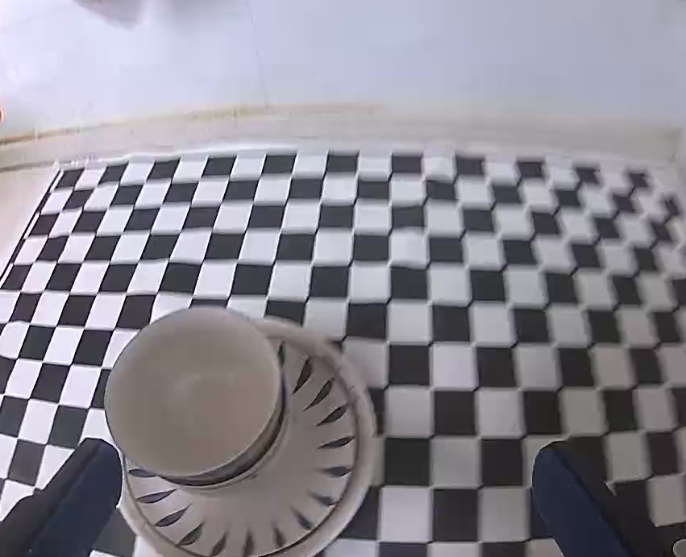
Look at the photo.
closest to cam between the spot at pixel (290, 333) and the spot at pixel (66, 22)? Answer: The spot at pixel (290, 333)
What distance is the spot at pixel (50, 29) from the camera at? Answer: 51.2 centimetres
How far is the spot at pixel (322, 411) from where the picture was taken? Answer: 38.4 centimetres
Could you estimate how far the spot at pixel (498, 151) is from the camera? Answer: 61.7 centimetres
